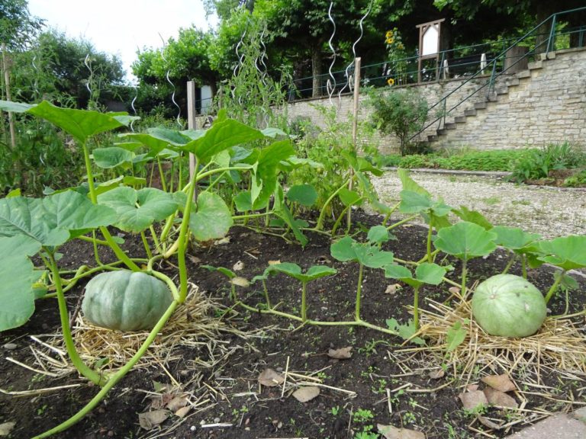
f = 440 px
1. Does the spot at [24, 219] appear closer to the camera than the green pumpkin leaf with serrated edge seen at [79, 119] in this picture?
Yes
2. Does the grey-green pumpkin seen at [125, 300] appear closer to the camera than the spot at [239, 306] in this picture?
Yes
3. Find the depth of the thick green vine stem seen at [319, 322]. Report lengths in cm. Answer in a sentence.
From where the picture was taken, the thick green vine stem seen at [319, 322] is about 135.9 cm away.
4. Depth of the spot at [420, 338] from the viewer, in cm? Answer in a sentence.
From the viewpoint of this photo, the spot at [420, 338] is 128.1 cm away.
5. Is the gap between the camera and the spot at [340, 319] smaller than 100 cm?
No
